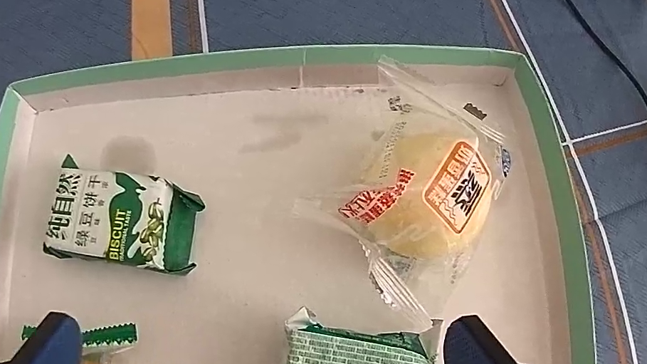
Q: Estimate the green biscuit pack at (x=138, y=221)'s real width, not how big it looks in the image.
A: About 3.9cm.
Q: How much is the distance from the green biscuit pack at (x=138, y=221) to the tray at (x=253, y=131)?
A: About 7.6cm.
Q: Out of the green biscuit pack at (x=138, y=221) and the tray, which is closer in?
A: The green biscuit pack.
